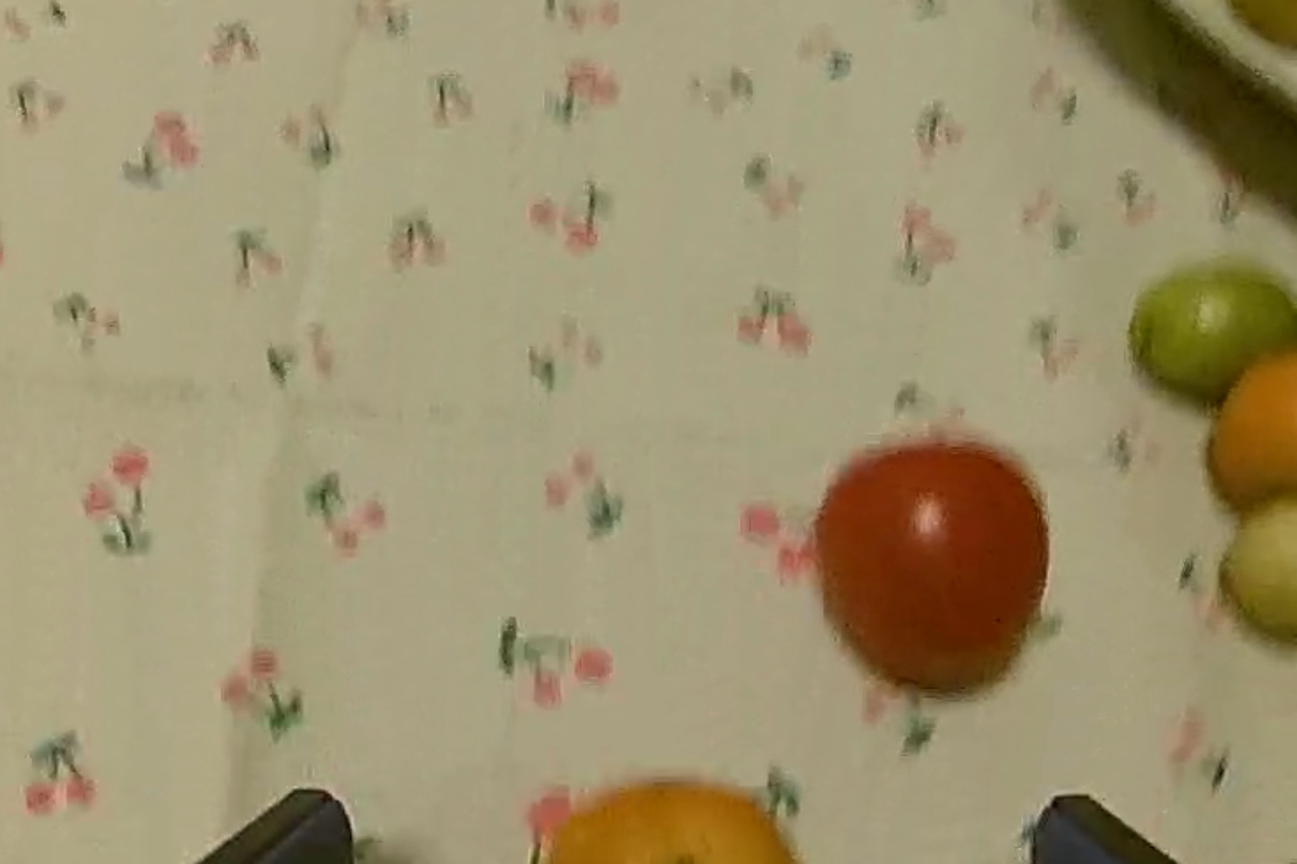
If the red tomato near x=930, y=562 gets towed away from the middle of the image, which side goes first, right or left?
Right
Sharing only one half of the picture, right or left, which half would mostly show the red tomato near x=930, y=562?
Right
